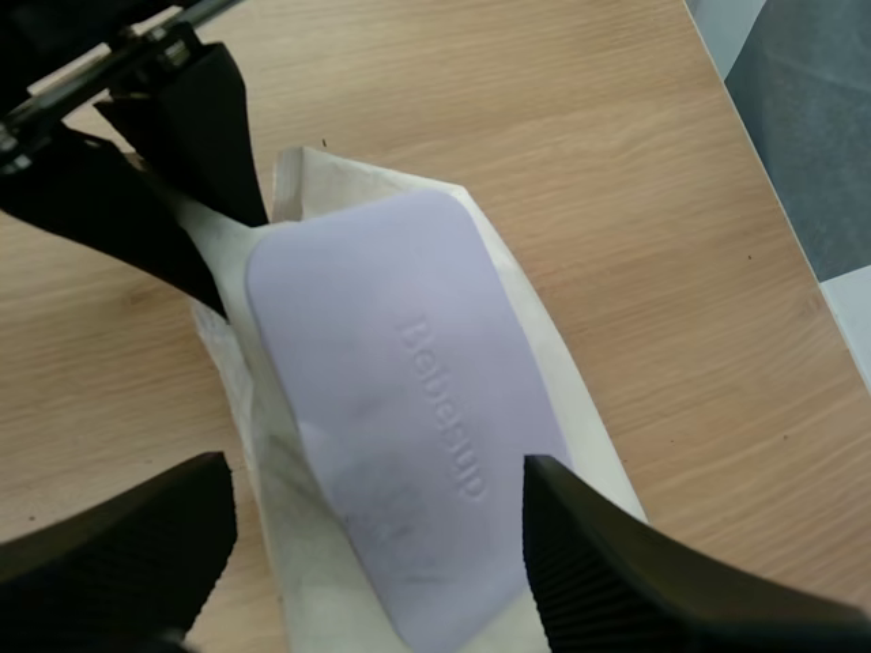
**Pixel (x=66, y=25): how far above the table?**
Approx. 13.6 centimetres

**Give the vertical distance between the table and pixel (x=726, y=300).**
Approx. 0.0 centimetres

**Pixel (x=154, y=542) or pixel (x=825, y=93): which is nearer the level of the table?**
Pixel (x=825, y=93)

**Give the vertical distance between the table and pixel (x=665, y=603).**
Approx. 16.5 centimetres

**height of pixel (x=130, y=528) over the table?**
Approx. 13.2 centimetres

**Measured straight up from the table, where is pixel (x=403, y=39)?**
Approx. 0.0 centimetres

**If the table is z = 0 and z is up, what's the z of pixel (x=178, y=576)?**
Approx. 11.6 centimetres

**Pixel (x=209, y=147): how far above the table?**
Approx. 10.3 centimetres

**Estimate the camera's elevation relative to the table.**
Approx. 22.3 centimetres

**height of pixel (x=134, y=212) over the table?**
Approx. 10.1 centimetres

